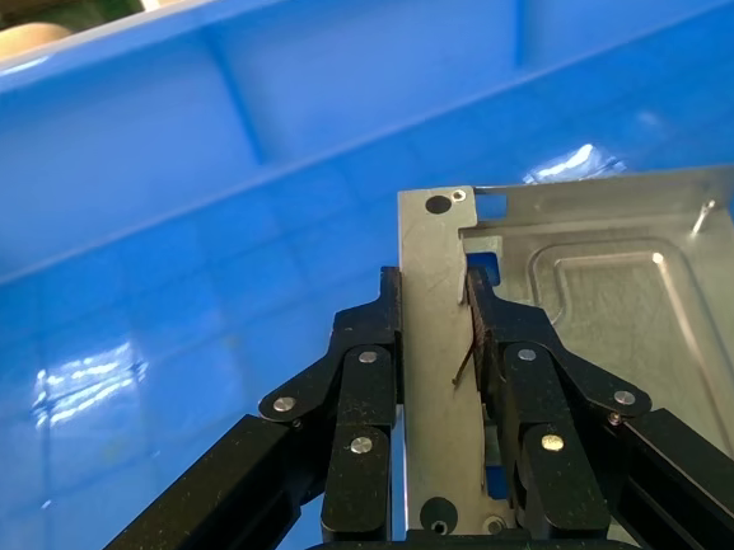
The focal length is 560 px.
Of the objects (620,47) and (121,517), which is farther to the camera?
(620,47)

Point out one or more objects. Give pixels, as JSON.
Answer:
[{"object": "stamped metal plate", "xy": [618, 305]}]

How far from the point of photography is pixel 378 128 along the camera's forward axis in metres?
0.278

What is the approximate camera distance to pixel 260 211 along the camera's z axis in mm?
266

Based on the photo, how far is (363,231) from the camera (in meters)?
0.250

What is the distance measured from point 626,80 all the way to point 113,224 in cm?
26.4

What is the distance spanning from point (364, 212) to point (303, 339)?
0.221 feet

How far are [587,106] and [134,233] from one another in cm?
23.2

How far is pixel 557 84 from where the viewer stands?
282 millimetres

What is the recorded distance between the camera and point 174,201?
269 millimetres

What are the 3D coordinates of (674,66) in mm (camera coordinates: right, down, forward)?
(160, -108, 277)

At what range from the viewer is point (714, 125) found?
0.253 meters

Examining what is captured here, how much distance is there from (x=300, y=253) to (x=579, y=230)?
0.389 feet

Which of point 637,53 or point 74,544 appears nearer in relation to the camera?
point 74,544

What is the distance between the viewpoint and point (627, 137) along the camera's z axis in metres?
0.257

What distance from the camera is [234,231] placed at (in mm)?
262

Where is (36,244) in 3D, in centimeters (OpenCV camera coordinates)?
(-15.1, -1.4, 26.0)
